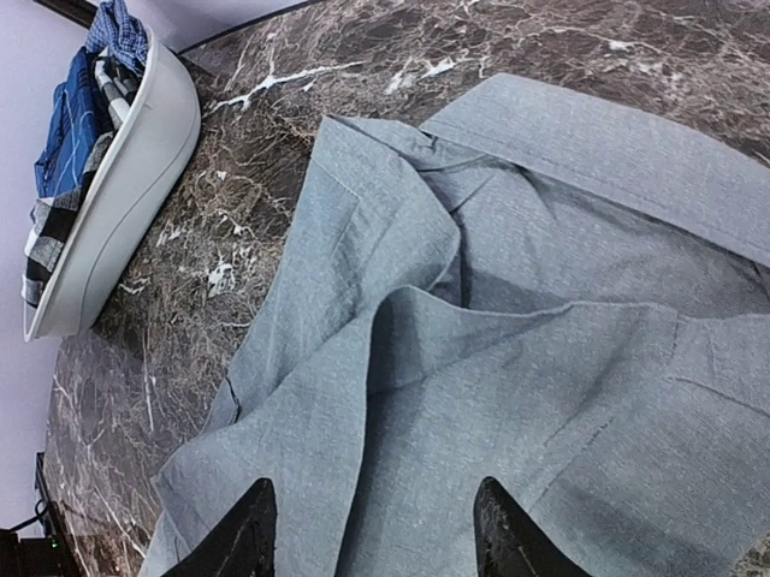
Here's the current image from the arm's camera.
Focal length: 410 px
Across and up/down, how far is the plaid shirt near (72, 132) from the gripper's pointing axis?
12.0 in left and 3.6 in up
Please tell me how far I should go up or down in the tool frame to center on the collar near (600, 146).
3.1 in up
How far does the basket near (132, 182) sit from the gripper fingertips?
12.6 in
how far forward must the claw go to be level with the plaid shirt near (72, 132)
11.4 in
